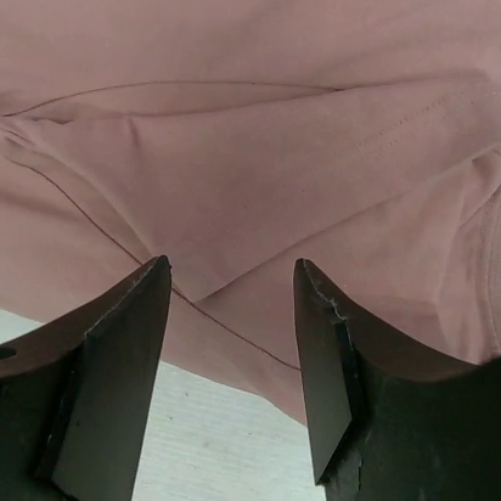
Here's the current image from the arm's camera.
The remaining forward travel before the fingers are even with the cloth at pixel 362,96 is 9cm.
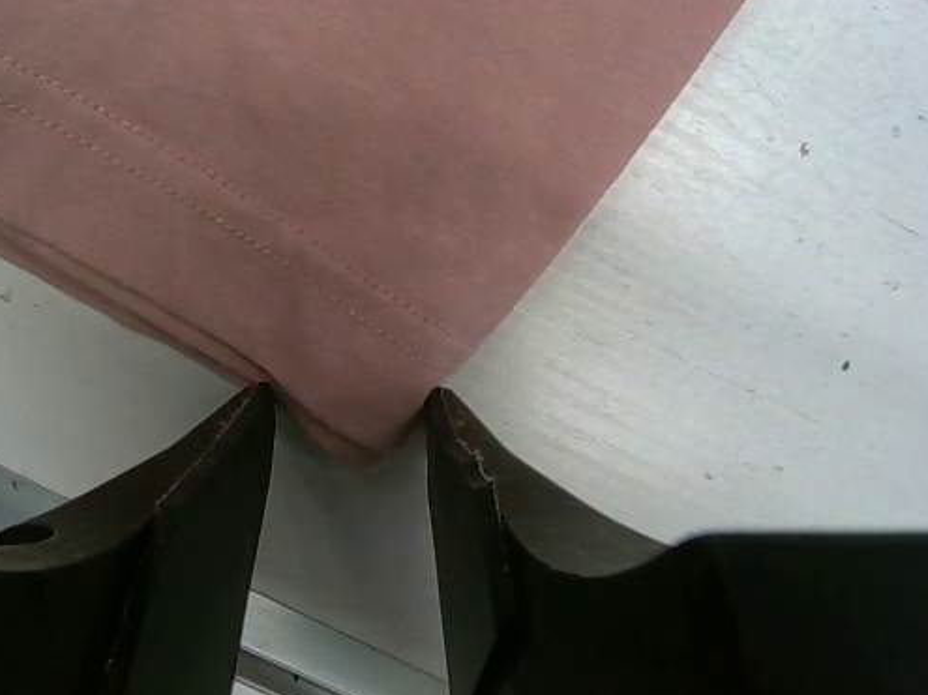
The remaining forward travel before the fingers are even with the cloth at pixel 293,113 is 4cm.
